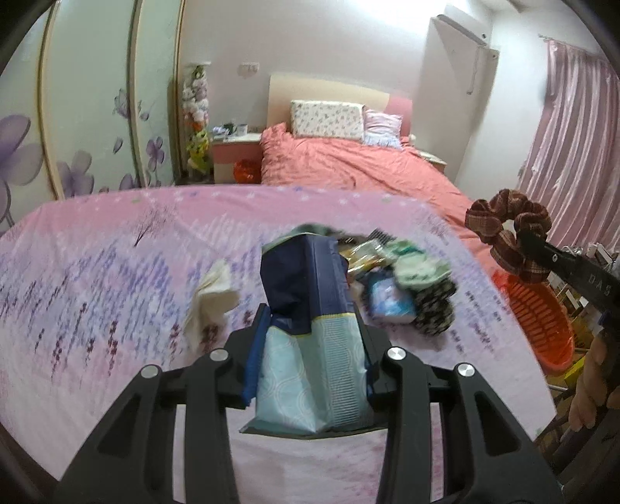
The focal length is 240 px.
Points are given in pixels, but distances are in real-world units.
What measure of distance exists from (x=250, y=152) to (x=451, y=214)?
157.7 centimetres

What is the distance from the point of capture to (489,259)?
33.21 inches

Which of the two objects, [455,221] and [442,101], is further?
[442,101]

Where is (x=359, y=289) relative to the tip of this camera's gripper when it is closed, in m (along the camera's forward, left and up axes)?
(0.167, -0.065, -0.011)

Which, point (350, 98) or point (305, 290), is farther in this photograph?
point (350, 98)

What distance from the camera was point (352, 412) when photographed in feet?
0.22

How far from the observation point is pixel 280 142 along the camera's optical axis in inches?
63.44

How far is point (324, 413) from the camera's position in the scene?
0.228 feet

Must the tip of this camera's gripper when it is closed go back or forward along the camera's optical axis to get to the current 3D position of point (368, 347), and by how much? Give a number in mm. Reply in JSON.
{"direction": "back", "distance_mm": 47}

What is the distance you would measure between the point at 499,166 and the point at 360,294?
3019 mm

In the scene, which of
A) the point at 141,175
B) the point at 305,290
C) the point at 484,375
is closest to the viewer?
the point at 305,290

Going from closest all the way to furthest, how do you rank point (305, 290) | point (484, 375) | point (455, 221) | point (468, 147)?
point (305, 290)
point (484, 375)
point (455, 221)
point (468, 147)

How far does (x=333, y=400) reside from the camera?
71 millimetres

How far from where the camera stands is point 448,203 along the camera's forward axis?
4.129 feet

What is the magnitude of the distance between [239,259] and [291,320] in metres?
0.23

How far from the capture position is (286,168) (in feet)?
4.24

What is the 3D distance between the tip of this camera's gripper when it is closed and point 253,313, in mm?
145

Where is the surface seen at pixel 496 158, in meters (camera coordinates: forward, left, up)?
(2.060, -2.277, 1.148)

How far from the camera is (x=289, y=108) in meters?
1.85

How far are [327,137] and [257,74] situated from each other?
0.90m

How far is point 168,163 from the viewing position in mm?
1757

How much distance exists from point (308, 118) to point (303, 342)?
2081 millimetres

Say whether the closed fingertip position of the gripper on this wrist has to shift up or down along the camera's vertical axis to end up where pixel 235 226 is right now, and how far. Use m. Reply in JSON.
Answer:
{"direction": "up", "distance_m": 0.079}

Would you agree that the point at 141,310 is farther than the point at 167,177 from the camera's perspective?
No

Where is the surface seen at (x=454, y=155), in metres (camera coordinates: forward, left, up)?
(2.531, -1.925, 1.287)

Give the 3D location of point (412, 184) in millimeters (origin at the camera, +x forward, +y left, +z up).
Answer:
(1400, -674, 444)

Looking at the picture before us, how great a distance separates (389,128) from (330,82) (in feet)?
2.38
